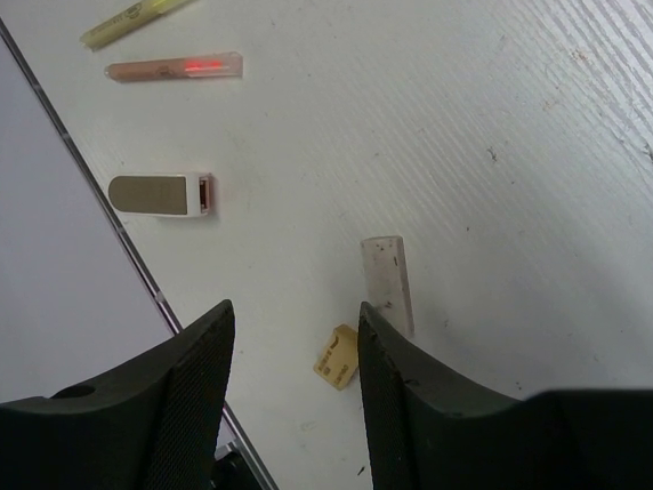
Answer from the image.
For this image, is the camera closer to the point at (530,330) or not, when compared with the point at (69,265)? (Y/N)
Y

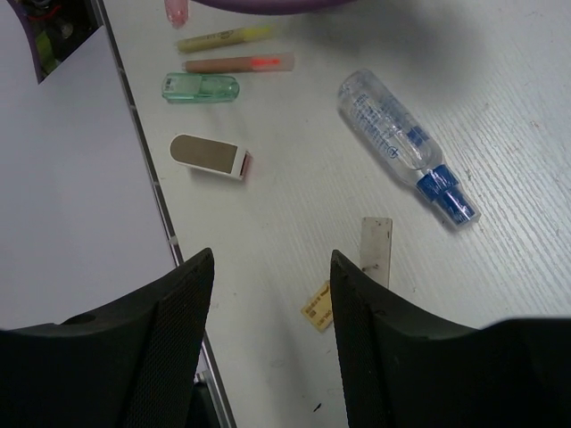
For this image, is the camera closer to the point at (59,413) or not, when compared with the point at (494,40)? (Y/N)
Y

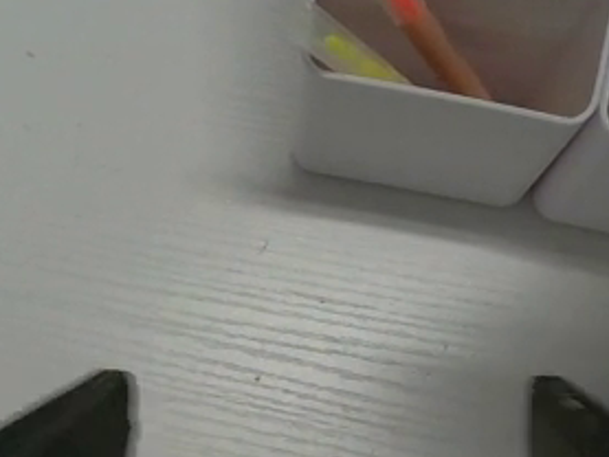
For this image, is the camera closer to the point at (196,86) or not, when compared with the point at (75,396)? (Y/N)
N

